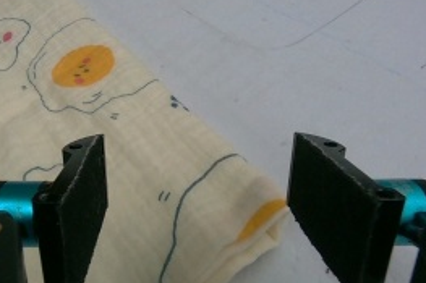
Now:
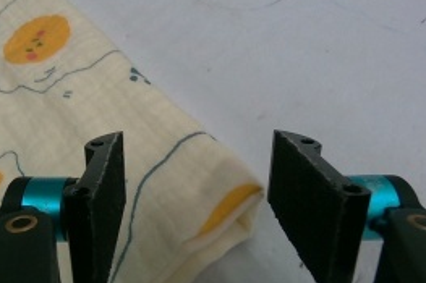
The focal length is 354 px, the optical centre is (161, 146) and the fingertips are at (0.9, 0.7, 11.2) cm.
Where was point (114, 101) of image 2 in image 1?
[156, 124]
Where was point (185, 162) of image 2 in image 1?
[221, 179]
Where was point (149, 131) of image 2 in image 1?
[189, 152]
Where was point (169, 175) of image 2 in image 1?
[207, 190]
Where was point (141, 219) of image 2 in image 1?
[184, 226]
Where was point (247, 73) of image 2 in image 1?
[270, 105]
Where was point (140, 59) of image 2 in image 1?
[175, 87]
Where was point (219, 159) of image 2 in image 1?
[251, 177]
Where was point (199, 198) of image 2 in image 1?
[235, 210]
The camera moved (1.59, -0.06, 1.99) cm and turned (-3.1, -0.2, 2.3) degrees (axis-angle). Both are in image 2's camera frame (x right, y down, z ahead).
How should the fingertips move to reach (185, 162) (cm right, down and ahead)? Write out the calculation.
Match in image 1: (221, 179)
Lens distortion: small
Without the rotation = (221, 179) rotated by (3.1, 0.2, -2.3) degrees = (223, 157)
Disparity in x = 223 − 185 = 38 px
Pixels from centre = 223 − 161 = 62 px
Depth = (focal length × move right − pixels from centre × move ahead) ÷ disparity = (354 × 1.59 − 62 × 1.99) ÷ 38 = (562.86 − 123.38) ÷ 38 = 439.48 ÷ 38 = 11.6 cm
Right of the camera = (x − centre x) × depth ÷ focal length = (185 − 161) × 11.6 ÷ 354 = 0.8 cm
Down from the camera = (y − centre y) × depth ÷ focal length = (162 − 146) × 11.6 ÷ 354 = 0.5 cm
From the fingertips = (right, down, depth) − fingertips = (0.8, 0.5, 11.6) − (0.9, 0.7, 11.2) = (-0.1, -0.2, 0.4) cm
Is that point where the fingertips would close? yes
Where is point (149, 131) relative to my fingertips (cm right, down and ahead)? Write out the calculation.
Match in image 1: (189, 152)
Lens distortion: small
Without the rotation = (189, 152) rotated by (3.1, 0.2, -2.3) degrees = (190, 132)
Disparity in x = 190 − 149 = 41 px
Pixels from centre = 190 − 161 = 29 px
Depth = (focal length × move right − pixels from centre × move ahead) ÷ disparity = (354 × 1.59 − 29 × 1.99) ÷ 41 = (562.86 − 57.71) ÷ 41 = 505.15 ÷ 41 = 12.3 cm
Right of the camera = (x − centre x) × depth ÷ focal length = (149 − 161) × 12.3 ÷ 354 = -0.4 cm
Down from the camera = (y − centre y) × depth ÷ focal length = (131 − 146) × 12.3 ÷ 354 = -0.5 cm
From the fingertips = (right, down, depth) − fingertips = (-0.4, -0.5, 12.3) − (0.9, 0.7, 11.2) = (-1.3, -1.2, 1.1) cm
Is that point where the fingertips would close? maybe
